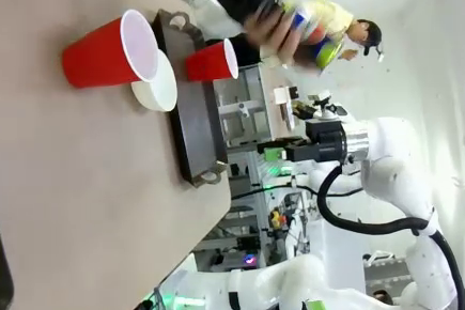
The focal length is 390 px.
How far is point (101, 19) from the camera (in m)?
0.629
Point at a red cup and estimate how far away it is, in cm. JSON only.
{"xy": [118, 53], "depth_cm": 44.6}
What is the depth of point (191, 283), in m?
1.004
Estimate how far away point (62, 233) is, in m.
0.484
